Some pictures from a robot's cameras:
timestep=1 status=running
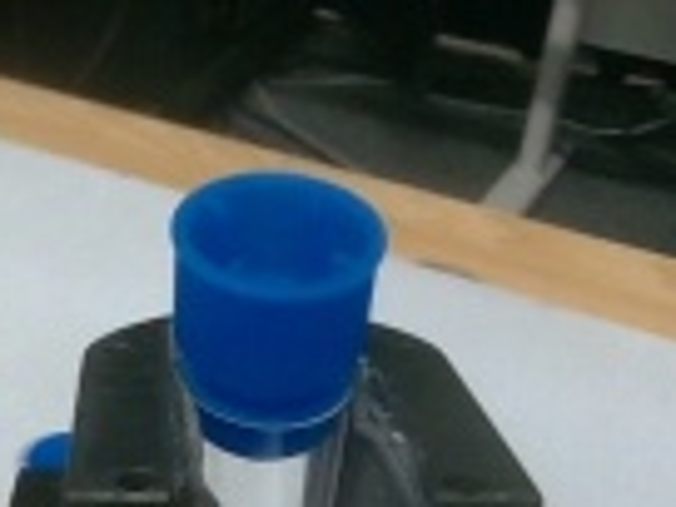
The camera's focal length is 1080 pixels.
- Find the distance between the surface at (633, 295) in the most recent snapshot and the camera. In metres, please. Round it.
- Roughly 0.50 m.
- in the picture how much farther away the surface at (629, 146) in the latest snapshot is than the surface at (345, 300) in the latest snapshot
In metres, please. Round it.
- The surface at (629, 146) in the latest snapshot is 1.99 m farther back.
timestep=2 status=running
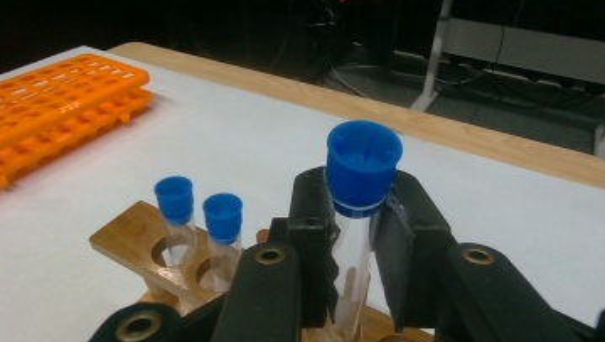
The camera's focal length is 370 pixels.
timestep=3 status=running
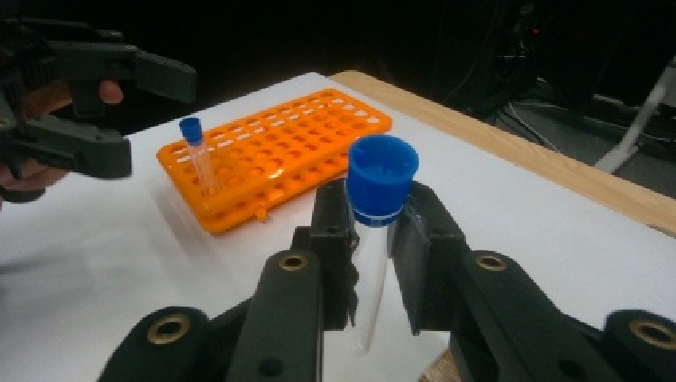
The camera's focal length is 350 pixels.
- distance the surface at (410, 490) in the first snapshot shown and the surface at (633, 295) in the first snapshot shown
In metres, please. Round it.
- I get 0.44 m.
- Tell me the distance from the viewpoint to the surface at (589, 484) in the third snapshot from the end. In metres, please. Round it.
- I'd say 0.37 m.
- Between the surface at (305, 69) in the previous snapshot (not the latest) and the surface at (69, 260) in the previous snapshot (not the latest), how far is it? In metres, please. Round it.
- 1.61 m or so.
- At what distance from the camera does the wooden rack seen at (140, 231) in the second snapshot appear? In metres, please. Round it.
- The depth is 0.20 m.
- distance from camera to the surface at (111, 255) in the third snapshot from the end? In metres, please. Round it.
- Depth: 0.45 m.
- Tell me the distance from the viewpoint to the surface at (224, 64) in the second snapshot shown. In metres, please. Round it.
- The depth is 0.63 m.
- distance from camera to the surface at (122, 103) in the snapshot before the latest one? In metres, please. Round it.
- 0.44 m or so.
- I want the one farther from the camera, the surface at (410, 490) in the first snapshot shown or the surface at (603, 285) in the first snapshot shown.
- The surface at (603, 285) in the first snapshot shown is further away.
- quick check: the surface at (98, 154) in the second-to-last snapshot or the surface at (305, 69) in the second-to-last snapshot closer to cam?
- The surface at (98, 154) in the second-to-last snapshot is closest.
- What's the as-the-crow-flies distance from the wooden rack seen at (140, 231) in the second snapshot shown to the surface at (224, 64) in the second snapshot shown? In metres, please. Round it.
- Estimated: 0.48 m.
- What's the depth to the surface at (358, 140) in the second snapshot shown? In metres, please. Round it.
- 0.07 m.
